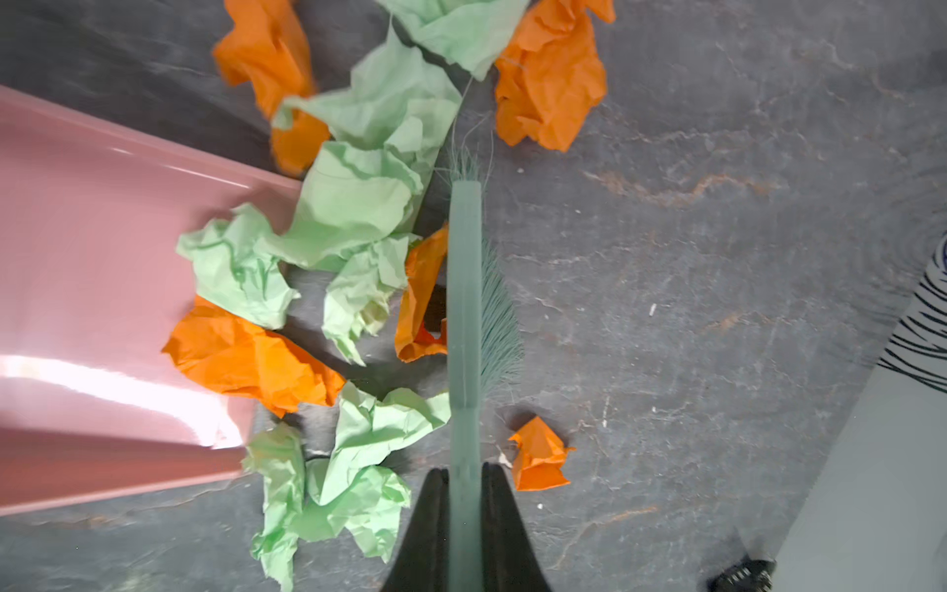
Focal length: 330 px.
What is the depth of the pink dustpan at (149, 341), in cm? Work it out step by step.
Actual size ≈ 14.1 cm
Edges: (149, 135), (149, 490)
Size in the image = 490 - 135 = 355 px
Distance = focal length · actual size / size in the image = 330 · 14.1 / 355 = 13.1 cm
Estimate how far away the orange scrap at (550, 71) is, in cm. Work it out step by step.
Actual size ≈ 5.6 cm
Edges: (497, 65), (605, 78)
Size in the image = √((605 - 497)² + (78 - 65)²) = 109 px
Distance = focal length · actual size / size in the image = 330 · 5.6 / 109 = 17.0 cm
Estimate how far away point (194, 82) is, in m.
0.141
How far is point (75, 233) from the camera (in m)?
0.139
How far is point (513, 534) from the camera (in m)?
0.068
